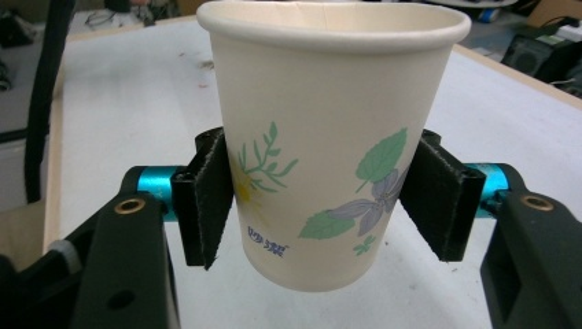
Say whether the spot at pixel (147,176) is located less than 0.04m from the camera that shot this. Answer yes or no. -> No.
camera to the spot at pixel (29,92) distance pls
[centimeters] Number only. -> 150.4
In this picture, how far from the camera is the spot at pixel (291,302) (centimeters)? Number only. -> 17.7
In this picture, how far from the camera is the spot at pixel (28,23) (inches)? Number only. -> 82.0
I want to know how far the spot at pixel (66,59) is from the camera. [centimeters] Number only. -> 40.0
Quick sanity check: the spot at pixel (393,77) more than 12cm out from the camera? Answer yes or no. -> No.
